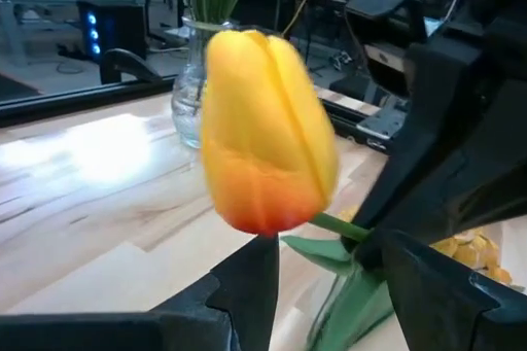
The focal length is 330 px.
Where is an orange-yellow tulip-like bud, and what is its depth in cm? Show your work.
Location: (269, 149)
Edges: (270, 37), (270, 234)
Size in pixels = 234 - 37 = 197 px
Actual size: about 4.2 cm
Depth = focal length * actual size / size in pixels = 330 * 4.2 / 197 = 7.0 cm
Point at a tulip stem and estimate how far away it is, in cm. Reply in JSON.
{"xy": [340, 226], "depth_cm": 11.3}
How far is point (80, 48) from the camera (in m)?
2.91
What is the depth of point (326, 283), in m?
0.25
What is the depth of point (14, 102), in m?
0.36
